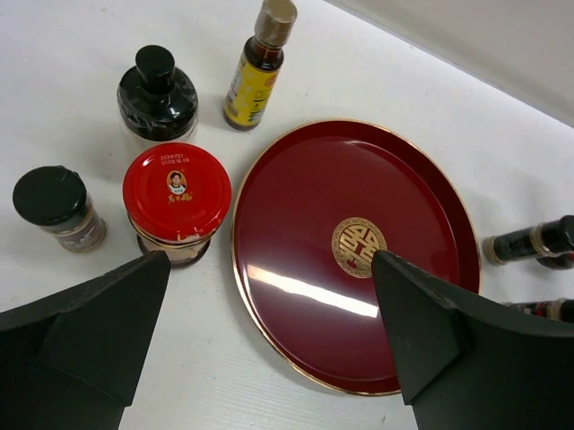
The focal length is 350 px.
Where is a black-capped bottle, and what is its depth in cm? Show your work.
Location: (158, 103)
Opposite edges: (117, 103), (194, 87)
Apparent size = √((194 − 117)² + (103 − 87)²) = 79 px
Real size ≈ 5.7 cm
Distance from the camera = focal length × real size ÷ apparent size = 350 × 5.7 ÷ 79 = 25.3 cm
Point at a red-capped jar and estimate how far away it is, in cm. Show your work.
Location: (176, 184)
Opposite edges: (125, 174), (219, 226)
Apparent size = √((219 − 125)² + (226 − 174)²) = 107 px
Real size ≈ 6.4 cm
Distance from the camera = focal length × real size ÷ apparent size = 350 × 6.4 ÷ 107 = 20.9 cm
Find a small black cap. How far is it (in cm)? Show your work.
Location: (50, 194)
Opposite edges: (36, 169), (62, 222)
Apparent size = √((62 − 36)² + (222 − 169)²) = 59 px
Real size ≈ 3.9 cm
Distance from the camera = focal length × real size ÷ apparent size = 350 × 3.9 ÷ 59 = 23.1 cm
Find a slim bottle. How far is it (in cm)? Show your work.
Location: (262, 57)
Opposite edges: (241, 57), (279, 70)
Apparent size = √((279 − 241)² + (70 − 57)²) = 40 px
Real size ≈ 3.5 cm
Distance from the camera = focal length × real size ÷ apparent size = 350 × 3.5 ÷ 40 = 30.6 cm
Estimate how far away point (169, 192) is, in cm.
21.2
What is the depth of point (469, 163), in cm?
49.5
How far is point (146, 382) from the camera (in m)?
0.299
